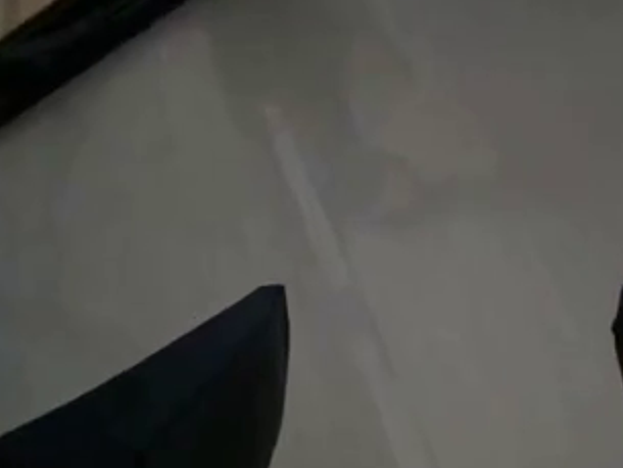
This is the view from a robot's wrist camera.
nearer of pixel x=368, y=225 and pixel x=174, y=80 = Pixel x=368, y=225
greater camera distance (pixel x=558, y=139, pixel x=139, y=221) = Pixel x=139, y=221
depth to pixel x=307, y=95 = 14.8 in
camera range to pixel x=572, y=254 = 10.3 in
